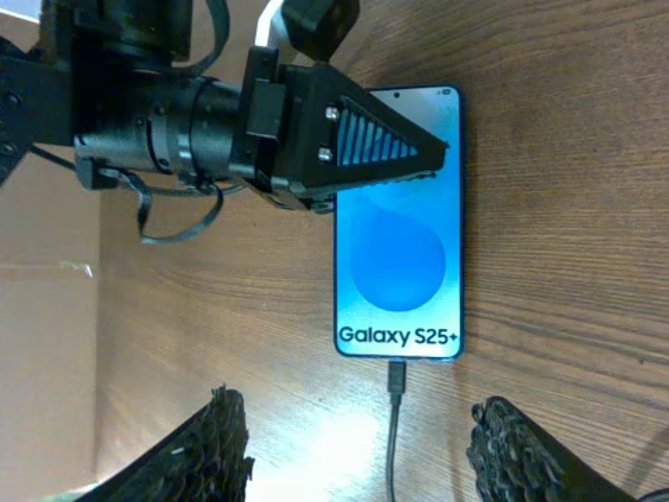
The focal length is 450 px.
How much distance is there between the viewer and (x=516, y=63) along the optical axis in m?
0.237

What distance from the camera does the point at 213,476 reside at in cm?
7.9

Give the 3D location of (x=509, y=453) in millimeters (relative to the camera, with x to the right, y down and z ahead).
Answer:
(30, 35, 75)

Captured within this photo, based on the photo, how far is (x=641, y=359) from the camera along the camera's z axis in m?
0.188

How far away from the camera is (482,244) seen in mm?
250

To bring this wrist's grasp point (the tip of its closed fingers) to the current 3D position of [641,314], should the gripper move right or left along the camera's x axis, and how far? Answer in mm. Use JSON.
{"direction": "right", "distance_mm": 128}

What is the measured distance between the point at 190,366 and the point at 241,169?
0.395 m

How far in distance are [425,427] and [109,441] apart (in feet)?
2.312

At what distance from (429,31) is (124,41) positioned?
177mm

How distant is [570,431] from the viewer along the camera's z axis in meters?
0.211

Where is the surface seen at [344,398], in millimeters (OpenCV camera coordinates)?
(8, 109, 336)

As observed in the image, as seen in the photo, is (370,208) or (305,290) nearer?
(370,208)

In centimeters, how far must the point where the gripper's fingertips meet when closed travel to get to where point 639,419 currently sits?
16.3

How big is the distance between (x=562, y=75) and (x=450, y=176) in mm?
75

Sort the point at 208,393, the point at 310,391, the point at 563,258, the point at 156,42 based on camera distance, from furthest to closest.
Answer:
1. the point at 208,393
2. the point at 310,391
3. the point at 156,42
4. the point at 563,258

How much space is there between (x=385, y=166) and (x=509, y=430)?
0.568ft

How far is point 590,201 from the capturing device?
20.6cm

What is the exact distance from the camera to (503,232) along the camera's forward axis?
240mm

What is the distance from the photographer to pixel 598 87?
0.669ft

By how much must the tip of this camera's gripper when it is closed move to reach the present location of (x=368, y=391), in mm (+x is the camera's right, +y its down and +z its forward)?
(18, 64, 222)

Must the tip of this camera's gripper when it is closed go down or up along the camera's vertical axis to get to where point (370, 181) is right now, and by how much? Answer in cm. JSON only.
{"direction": "up", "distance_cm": 7.0}

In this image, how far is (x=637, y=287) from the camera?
190 mm

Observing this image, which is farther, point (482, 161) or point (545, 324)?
point (482, 161)

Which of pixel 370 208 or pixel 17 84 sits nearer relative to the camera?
pixel 17 84

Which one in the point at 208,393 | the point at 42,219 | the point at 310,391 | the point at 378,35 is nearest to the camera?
the point at 378,35

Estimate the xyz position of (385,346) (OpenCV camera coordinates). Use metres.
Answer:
(0.031, 0.056, 0.267)

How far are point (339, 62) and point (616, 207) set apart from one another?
0.235 meters
